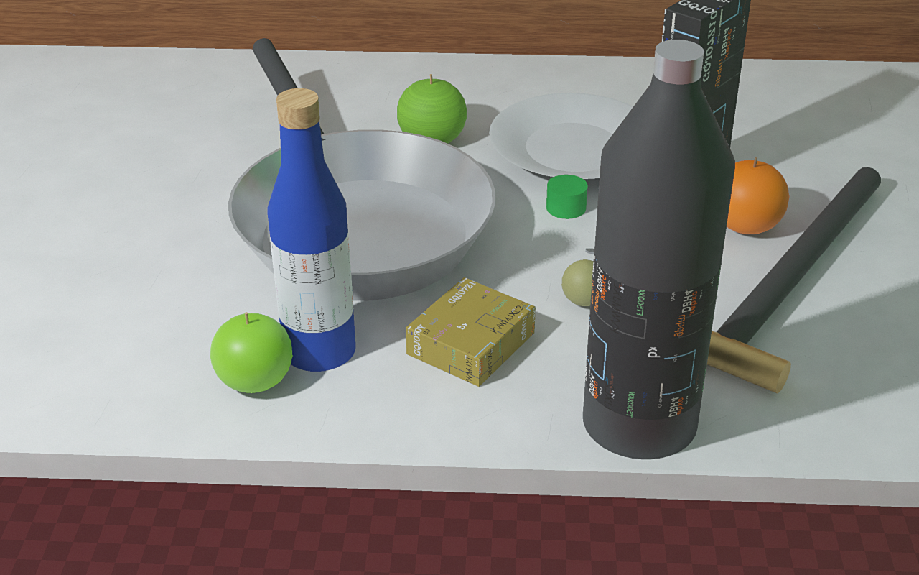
Prompt: What is the distance between the camera and the cylinder at (566, 196)? I need it in m.
Response: 1.20 m

Prompt: Tell me the distance between the hammer at (779, 286) and the plate at (558, 132). I need it in m.
Response: 0.34 m

Prompt: distance from camera to the ball at (578, 282)? I need it in m.
Response: 1.08 m

Prompt: Looking at this photo, what's the depth of the spot at pixel (441, 334)? I need it in m.
Response: 1.03 m

Prompt: Find the depth of the plate at (558, 132). I need it in m.
Response: 1.34 m

Prompt: Distance from camera: which is greater, the spot at pixel (809, 551) or the hammer at (779, 286)?
Response: The spot at pixel (809, 551)

